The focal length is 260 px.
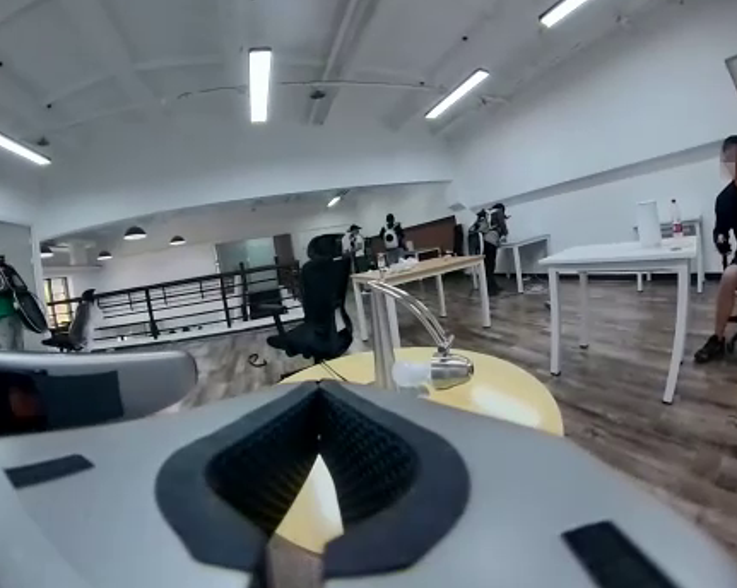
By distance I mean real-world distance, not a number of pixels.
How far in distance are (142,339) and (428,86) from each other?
5896 mm

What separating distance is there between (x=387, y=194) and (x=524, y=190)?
3.14 metres

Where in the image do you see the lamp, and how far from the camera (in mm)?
(382, 335), 464 mm

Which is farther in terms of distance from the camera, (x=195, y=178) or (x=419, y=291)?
(x=419, y=291)

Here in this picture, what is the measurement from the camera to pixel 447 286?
16.330ft

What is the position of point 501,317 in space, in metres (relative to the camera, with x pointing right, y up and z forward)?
(1.494, -0.281, 2.855)

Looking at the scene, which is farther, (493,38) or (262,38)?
(493,38)

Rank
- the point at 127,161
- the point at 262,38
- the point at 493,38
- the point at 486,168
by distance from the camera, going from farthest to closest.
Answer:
the point at 486,168 → the point at 127,161 → the point at 493,38 → the point at 262,38

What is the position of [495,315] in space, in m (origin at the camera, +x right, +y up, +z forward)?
(1.454, -0.266, 2.942)

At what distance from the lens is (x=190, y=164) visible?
122.59 inches

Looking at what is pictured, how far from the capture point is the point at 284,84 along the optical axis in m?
2.13

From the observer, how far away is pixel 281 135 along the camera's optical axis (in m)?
3.62

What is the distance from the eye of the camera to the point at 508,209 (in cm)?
422.6

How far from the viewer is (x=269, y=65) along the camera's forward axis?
162.3 centimetres

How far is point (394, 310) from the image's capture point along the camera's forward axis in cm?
218.1

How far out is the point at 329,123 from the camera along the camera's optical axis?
390.1 centimetres

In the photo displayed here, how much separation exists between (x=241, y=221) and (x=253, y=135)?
6.581ft

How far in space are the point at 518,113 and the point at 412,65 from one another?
6.128 ft
